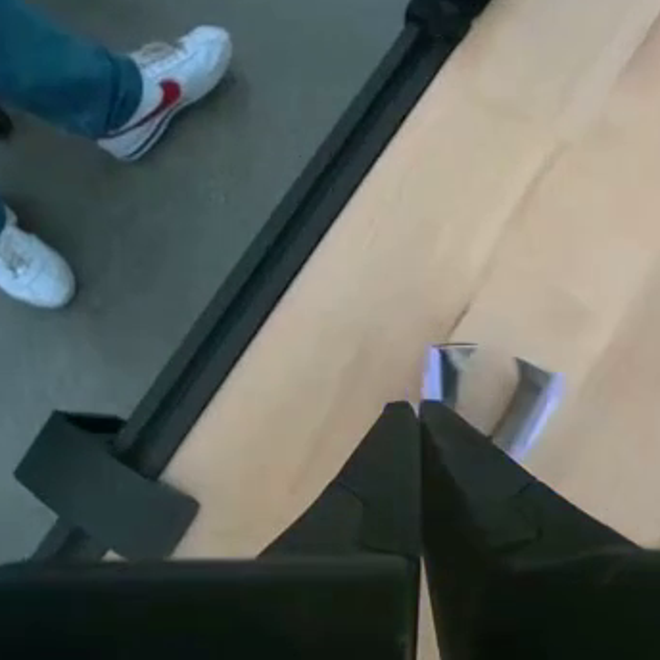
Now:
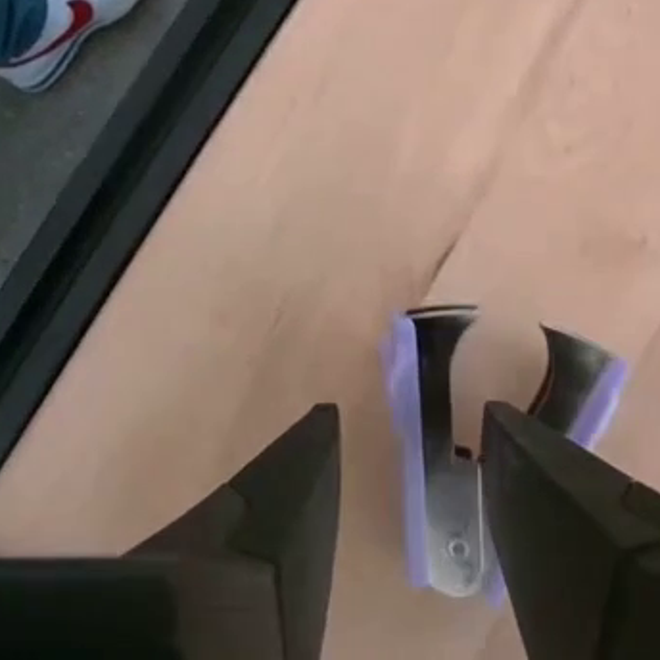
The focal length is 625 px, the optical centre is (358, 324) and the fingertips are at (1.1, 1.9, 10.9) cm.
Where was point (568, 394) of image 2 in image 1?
[526, 402]
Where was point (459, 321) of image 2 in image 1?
[467, 352]
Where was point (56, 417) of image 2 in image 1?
[220, 406]
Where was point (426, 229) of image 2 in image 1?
[452, 295]
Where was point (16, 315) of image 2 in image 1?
[202, 341]
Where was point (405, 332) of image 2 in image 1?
[434, 358]
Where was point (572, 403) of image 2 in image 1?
[527, 408]
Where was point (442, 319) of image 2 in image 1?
[456, 350]
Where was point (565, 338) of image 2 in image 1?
[529, 366]
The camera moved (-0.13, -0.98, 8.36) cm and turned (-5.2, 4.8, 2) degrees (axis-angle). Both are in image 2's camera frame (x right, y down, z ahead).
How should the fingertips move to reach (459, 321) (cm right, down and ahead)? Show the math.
Same point in image 1: (467, 352)
Lens distortion: small
With the camera's turn undone = (467, 352) rotated by (5.2, -4.8, -2) degrees = (414, 292)
Shift in x = 414 − 459 = -45 px
Pixels from centre = 414 − 358 = 56 px
Depth = (focal length × move right − pixels from centre × move ahead) / shift = (625 × (-0.13) − 56 × 8.36) / (-45) = (-81.25 − 468.16) / (-45) = -549.41 / (-45) = 12.2 cm
Right of the camera = (x − centre x) × depth / focal length = (459 − 358) × 12.2 / 625 = 2.0 cm
Down from the camera = (y − centre y) × depth / focal length = (321 − 324) × 12.2 / 625 = -0.1 cm
Offset = (right, down, depth) − fingertips = (2.0, -0.1, 12.2) − (1.1, 1.9, 10.9) = (0.9, -2.0, 1.3) cm
Between the fingers? no
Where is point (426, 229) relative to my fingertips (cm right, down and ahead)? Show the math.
Same point in image 1: (452, 295)
Lens distortion: small
With the camera's turn undone = (452, 295) rotated by (5.2, -4.8, -2) degrees = (397, 236)
Shift in x = 397 − 426 = -29 px
Pixels from centre = 397 − 358 = 39 px
Depth = (focal length × move right − pixels from centre × move ahead) / shift = (625 × (-0.13) − 39 × 8.36) / (-29) = (-81.25 − 326.04) / (-29) = -407.29 / (-29) = 14.0 cm
Right of the camera = (x − centre x) × depth / focal length = (426 − 358) × 14.0 / 625 = 1.5 cm
Down from the camera = (y − centre y) × depth / focal length = (229 − 324) × 14.0 / 625 = -2.1 cm
Offset = (right, down, depth) − fingertips = (1.5, -2.1, 14.0) − (1.1, 1.9, 10.9) = (0.4, -4.0, 3.1) cm
Between the fingers? no
